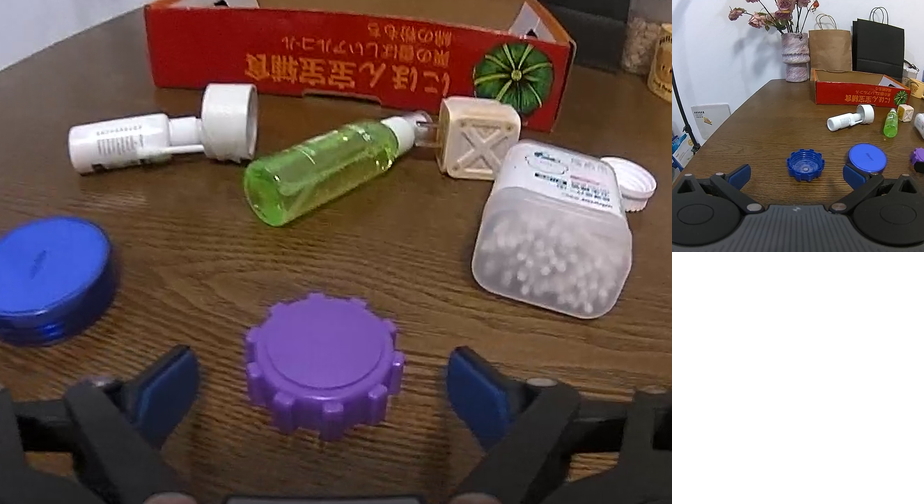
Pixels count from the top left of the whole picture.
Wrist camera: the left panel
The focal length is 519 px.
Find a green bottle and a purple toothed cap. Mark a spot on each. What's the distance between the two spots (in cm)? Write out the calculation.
Green bottle: at (325, 173), depth ≈ 24.9 cm
Purple toothed cap: at (325, 374), depth ≈ 15.8 cm
Gap across the image ≈ 7.3 cm
Depth gap = 24.9 - 15.8 = 9.1 cm
Total distance = √(gap across the image² + depth gap²) = √(7.3² + 9.1²) = 11.7 cm
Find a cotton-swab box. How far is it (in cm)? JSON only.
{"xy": [554, 238], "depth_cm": 19.3}
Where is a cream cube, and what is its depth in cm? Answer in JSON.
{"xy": [477, 138], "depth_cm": 28.2}
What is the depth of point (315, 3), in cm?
56.0
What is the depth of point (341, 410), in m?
0.151
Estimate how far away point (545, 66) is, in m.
0.331
